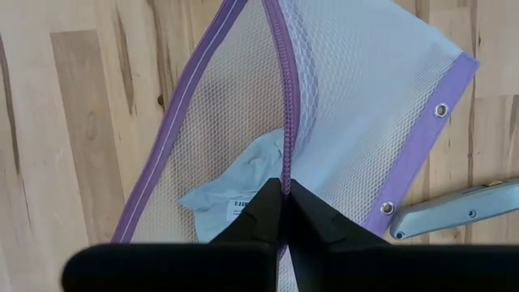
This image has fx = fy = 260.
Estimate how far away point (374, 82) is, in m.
0.23
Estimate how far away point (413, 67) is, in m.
0.23
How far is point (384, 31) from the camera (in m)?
0.23
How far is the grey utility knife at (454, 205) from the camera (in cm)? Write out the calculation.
Real size ≈ 3.1 cm
Opposite edges: (451, 193), (459, 225)
Size in pixels = √((459 − 451)² + (225 − 193)²) = 33 px
Depth = focal length × real size / size in pixels = 260 × 3.1 / 33 = 24.4 cm
